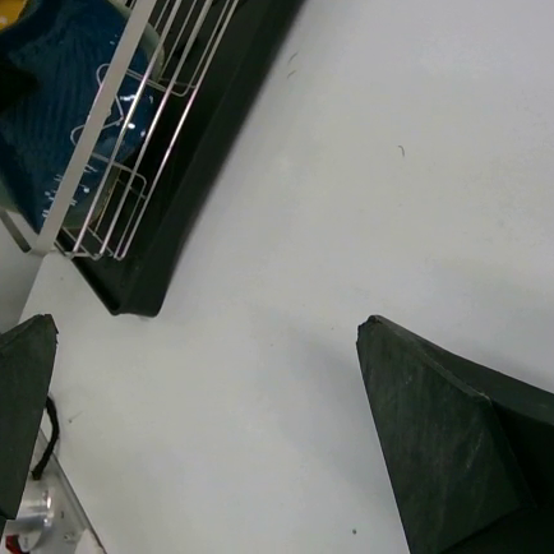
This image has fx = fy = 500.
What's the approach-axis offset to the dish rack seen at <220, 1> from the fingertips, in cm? 38.6
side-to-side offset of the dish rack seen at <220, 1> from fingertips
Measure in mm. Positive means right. 10
